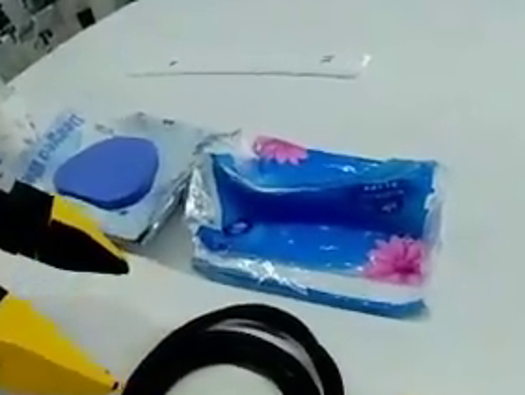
Side to side, the width of the blue tissue pack at 334,230 is about 13.5 cm.
The distance from the camera to the blue tissue pack at 334,230 is 21.1 cm.
